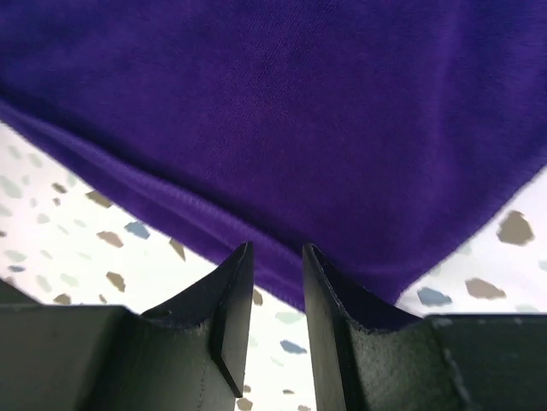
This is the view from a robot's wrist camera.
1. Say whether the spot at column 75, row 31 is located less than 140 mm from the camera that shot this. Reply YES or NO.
NO
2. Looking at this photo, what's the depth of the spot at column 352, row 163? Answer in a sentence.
Its depth is about 164 mm.
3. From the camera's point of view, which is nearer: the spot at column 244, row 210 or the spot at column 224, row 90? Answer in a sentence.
The spot at column 224, row 90 is closest.
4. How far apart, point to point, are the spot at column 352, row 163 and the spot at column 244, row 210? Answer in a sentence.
I get 66 mm.
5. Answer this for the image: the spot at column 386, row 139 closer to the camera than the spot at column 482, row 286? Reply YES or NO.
YES
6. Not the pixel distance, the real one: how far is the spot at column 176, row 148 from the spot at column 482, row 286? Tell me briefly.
185 mm
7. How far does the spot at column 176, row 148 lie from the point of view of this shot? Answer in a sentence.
That's 187 mm.
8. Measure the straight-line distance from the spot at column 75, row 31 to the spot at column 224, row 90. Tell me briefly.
About 86 mm apart.
